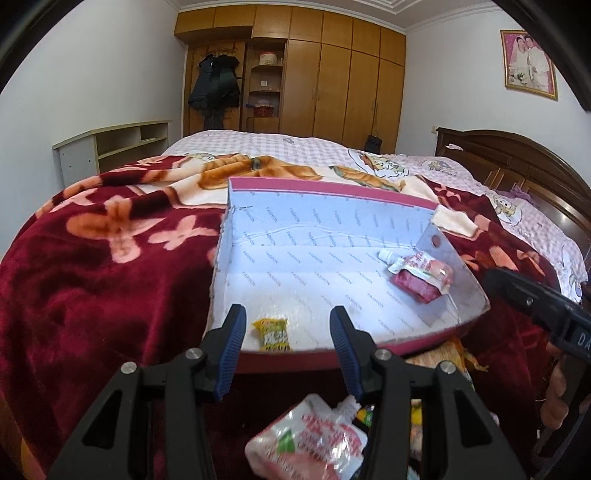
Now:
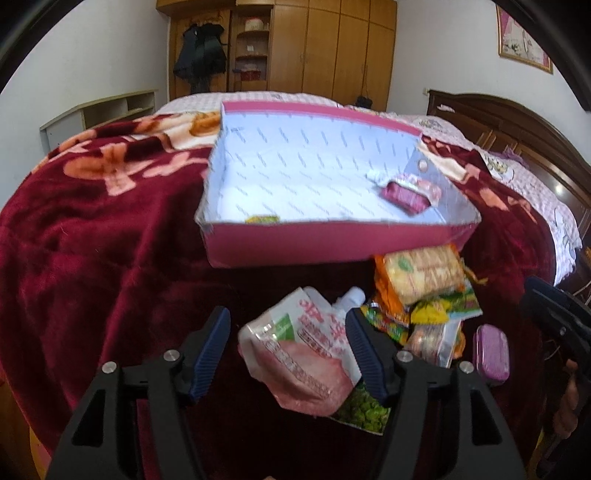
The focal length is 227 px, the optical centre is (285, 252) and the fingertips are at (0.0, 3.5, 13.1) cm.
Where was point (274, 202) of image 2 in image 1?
[282, 296]
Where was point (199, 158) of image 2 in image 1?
[206, 229]
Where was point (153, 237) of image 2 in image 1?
[159, 335]
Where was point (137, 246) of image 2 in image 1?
[144, 340]
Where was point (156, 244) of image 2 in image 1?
[162, 342]
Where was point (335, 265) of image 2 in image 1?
[340, 370]
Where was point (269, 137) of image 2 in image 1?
[279, 216]
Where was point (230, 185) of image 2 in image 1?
[237, 269]
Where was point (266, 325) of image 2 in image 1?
[270, 440]
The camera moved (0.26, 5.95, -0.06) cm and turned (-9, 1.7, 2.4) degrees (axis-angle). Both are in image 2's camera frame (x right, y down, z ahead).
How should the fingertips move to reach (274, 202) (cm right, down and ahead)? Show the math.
In image 1: (282, 296)
Lens distortion: small
Without the rotation = (282, 296) rotated by (9, -1.7, -2.4) degrees = (276, 260)
Shift in y = 260 − 202 = 58 px
Pixels from centre = 260 − 252 = 8 px
Depth = (focal length × move down − pixels from centre × move ahead) / shift = (227 × 5.95 − 8 × (-0.06)) / 58 = (1350.65 − (-0.48)) / 58 = 1351.13 / 58 = 23.3 cm
Right of the camera = (x − centre x) × depth / focal length = (274 − 285) × 23.3 / 227 = -1.1 cm
Down from the camera = (y − centre y) × depth / focal length = (202 − 252) × 23.3 / 227 = -5.1 cm
From the fingertips = (right, down, depth) − fingertips = (-1.1, -5.1, 23.3) − (0.0, 3.5, 13.1) = (-1.1, -8.6, 10.2) cm
Between the fingers? no
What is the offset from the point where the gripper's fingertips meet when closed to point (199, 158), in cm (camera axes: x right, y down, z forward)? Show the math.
In image 1: (206, 229)
Lens distortion: too large to triangulate
Depth by eye ≈ 28.5 cm
Right of the camera ≈ -12.2 cm
Down from the camera ≈ -13.3 cm
From the fingertips = (right, down, depth) − fingertips = (-12.2, -13.3, 28.5) − (0.0, 3.5, 13.1) = (-12.2, -16.8, 15.4) cm
Between the fingers? no
